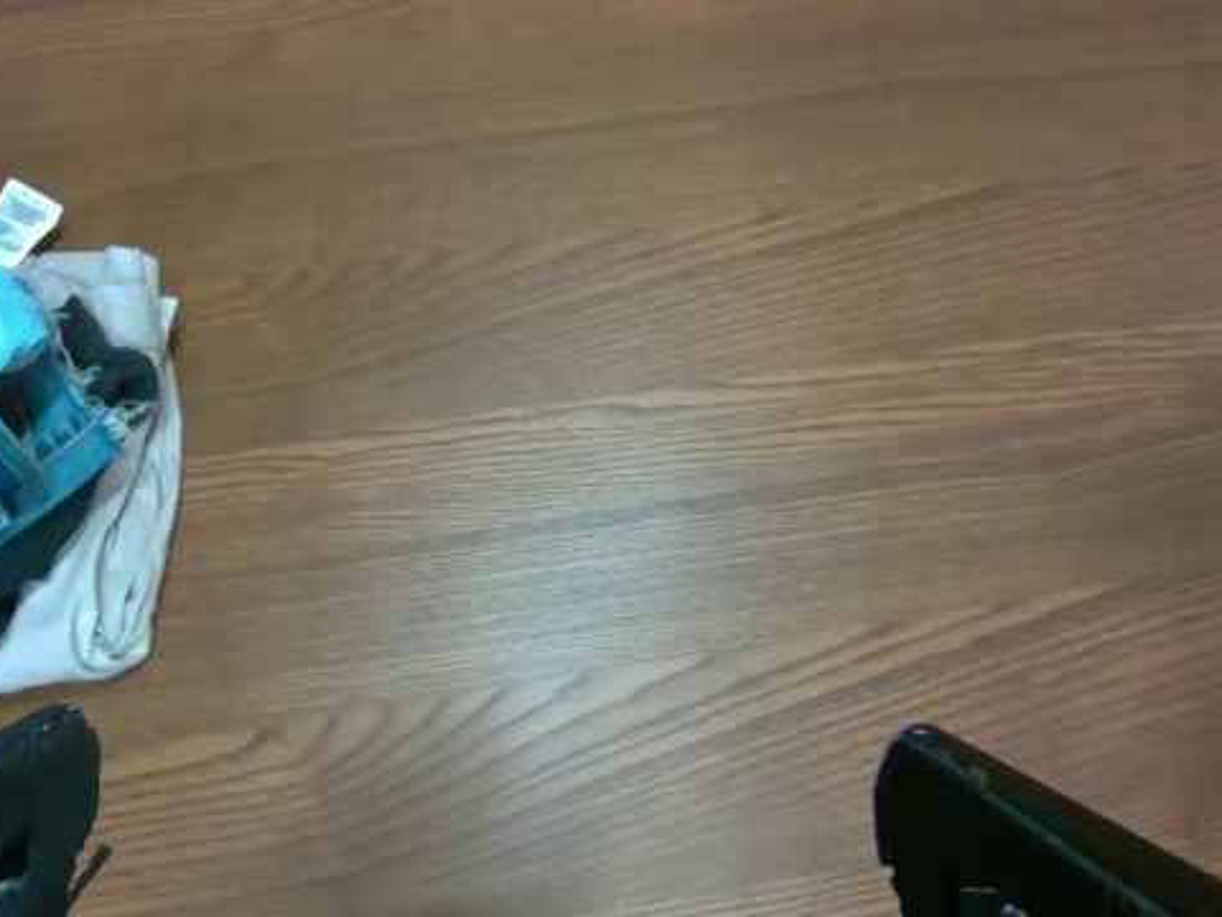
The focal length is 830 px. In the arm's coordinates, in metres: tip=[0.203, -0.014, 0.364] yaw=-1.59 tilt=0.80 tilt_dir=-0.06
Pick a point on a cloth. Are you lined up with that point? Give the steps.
Cloth: pixel (75, 638)
Spot straight below the gripper: (461, 756)
Gap right in the image ~ -0.201 m
Gap up in the image ~ 0.055 m
Image right, in the arm's axes = (cos(yaw), sin(yaw)) = (cos(-1.59), sin(-1.59)) = (-0.019, -1.000)
Image up, in the arm's axes = (-sin(yaw), cos(yaw)) = (1.000, -0.019)
Move = gap right * image right + gap up * image up = -0.201 * (-0.019, -1.000) + 0.055 * (1.000, -0.019) = (0.059, 0.200) m
Target = tip + move = (0.203, -0.014) + (0.059, 0.200) = (0.262, 0.186) m
Distance to move = sqrt(0.059**2 + 0.200**2) = 0.209 m
Lined up (within 0.02 m)? 0.209 >= 0.02, so no
